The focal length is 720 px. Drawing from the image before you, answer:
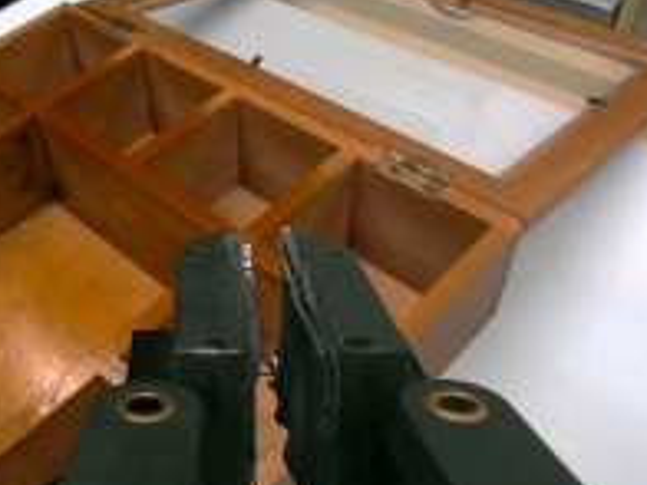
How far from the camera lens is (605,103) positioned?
33.4cm

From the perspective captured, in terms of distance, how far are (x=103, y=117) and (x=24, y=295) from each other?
9.5cm

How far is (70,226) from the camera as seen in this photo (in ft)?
1.046

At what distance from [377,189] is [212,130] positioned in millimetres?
76

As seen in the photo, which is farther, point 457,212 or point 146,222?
point 146,222

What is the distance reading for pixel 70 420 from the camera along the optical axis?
0.692 ft

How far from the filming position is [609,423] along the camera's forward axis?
261 millimetres

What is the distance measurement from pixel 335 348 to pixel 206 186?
9.72 inches

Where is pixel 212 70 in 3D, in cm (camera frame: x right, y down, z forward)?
(-5.0, -7.7, 31.8)

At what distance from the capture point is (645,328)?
287 mm

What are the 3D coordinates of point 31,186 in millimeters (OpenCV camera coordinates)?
(-135, -26, 316)

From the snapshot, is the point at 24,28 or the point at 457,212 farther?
the point at 24,28

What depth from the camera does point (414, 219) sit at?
0.276 m

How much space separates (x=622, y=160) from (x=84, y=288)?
246 mm

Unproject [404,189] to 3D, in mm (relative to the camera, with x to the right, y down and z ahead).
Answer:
(28, -19, 270)

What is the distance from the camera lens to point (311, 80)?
15.21 inches

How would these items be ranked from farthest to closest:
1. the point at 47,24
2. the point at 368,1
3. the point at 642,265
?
the point at 368,1
the point at 47,24
the point at 642,265

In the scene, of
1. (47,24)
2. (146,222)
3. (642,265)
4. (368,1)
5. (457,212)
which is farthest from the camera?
(368,1)

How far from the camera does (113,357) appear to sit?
8.47 inches

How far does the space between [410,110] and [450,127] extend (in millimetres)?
23

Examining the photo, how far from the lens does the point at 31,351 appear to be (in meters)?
0.273

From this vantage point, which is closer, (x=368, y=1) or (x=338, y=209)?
(x=338, y=209)

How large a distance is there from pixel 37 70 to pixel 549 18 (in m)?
0.275
